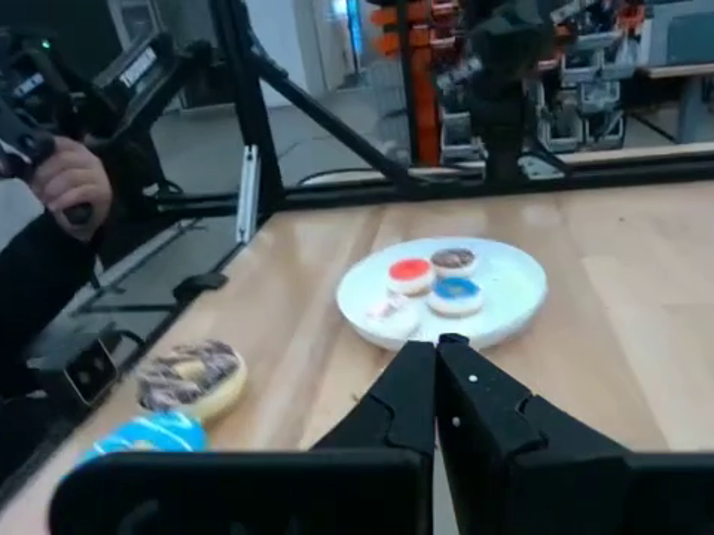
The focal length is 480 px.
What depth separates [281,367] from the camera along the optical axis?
0.416 meters

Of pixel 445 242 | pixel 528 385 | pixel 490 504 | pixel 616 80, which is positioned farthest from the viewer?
pixel 616 80

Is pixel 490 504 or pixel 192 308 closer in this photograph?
pixel 490 504

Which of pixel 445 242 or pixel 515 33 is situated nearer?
pixel 515 33

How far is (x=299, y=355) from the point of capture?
427mm

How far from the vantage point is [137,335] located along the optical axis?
50.2cm

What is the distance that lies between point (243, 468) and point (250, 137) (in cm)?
73.3

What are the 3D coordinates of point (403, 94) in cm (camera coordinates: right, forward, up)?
(24.9, 251.4, 90.9)

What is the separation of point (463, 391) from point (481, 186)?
0.659m

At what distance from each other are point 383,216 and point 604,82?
1720mm

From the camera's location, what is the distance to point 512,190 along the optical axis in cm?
69.0

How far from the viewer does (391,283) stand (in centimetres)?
47.3

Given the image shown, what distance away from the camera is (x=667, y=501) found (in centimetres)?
3.3

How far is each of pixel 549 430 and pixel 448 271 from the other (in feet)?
1.383

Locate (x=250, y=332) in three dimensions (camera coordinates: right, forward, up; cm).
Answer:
(-10.3, 47.5, -6.3)

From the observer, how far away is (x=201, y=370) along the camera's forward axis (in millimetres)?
380

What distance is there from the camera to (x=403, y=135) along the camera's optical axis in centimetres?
264.0
